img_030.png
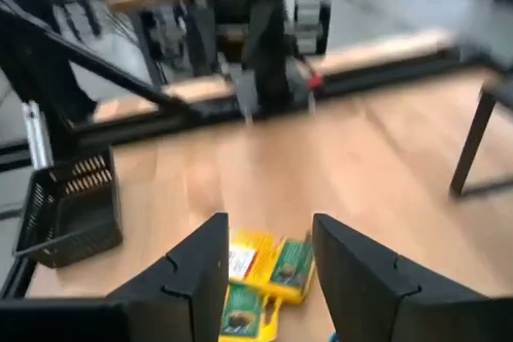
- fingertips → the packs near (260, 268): 0.226 metres
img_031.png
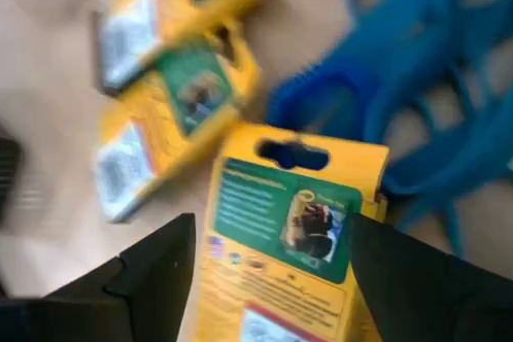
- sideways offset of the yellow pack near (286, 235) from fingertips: 0.005 metres to the right
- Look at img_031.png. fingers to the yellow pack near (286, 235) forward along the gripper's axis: 0.007 metres
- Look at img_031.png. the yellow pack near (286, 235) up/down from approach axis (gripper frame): 0.006 metres down
